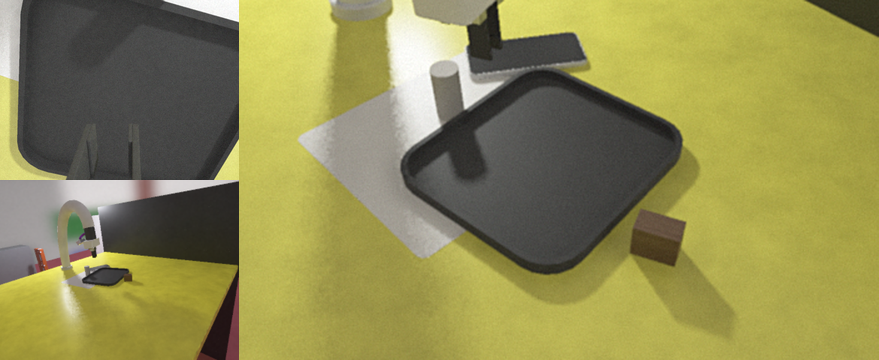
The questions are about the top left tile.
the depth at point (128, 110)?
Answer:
25.1 centimetres, roughly.
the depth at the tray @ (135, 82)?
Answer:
23.5 centimetres, roughly.
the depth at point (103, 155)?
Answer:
28.3 centimetres, roughly.
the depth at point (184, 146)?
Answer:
26.8 centimetres, roughly.
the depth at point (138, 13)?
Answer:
20.4 centimetres, roughly.
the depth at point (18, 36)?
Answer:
22.5 centimetres, roughly.
